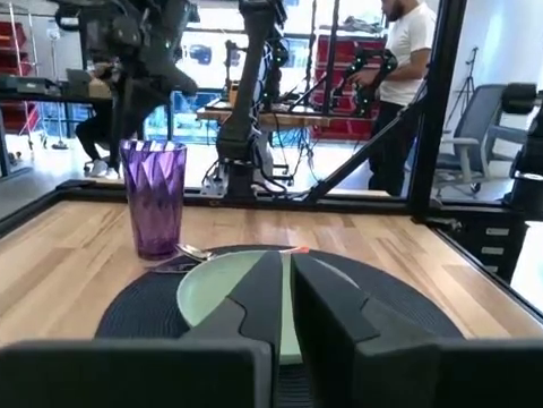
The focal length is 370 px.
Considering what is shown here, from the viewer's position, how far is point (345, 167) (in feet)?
2.471

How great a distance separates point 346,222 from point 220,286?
1.122 ft

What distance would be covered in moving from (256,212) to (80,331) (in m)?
0.422

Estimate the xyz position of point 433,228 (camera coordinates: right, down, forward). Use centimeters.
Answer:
(30.8, 4.6, 70.6)

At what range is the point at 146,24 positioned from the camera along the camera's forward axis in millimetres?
466

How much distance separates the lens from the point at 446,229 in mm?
772

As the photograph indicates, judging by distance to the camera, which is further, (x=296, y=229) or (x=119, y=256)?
(x=296, y=229)

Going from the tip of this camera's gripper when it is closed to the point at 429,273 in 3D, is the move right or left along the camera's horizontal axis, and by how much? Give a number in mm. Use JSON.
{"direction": "right", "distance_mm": 215}

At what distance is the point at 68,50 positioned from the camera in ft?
12.340

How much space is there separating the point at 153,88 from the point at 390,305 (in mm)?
405

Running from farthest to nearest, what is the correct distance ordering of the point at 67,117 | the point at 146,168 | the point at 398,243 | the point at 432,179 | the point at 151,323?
the point at 67,117 > the point at 432,179 > the point at 398,243 > the point at 146,168 > the point at 151,323

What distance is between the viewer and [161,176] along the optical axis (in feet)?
1.541

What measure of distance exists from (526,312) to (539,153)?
403 mm

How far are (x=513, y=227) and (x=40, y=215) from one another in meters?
0.932

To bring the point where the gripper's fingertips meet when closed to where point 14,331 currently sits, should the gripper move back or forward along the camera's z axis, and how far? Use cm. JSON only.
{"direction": "forward", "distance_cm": 23.4}

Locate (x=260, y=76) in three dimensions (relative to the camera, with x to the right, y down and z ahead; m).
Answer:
(-0.022, -0.247, 0.713)

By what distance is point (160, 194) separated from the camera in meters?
0.477

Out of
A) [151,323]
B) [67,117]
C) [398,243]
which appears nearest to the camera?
[151,323]

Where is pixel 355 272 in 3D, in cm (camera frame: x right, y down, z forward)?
(11.5, 9.4, 50.6)

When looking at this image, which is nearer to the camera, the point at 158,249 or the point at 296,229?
the point at 158,249

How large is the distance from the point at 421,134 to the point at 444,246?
22.6 cm

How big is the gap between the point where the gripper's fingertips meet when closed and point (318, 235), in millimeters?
533

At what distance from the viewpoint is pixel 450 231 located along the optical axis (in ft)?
2.554

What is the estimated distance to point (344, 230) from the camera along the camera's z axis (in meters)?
0.662

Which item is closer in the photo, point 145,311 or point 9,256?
point 145,311

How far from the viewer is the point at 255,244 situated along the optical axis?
0.583m

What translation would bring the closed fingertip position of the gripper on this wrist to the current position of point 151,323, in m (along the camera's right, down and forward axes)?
(-0.130, 0.103, 0.261)
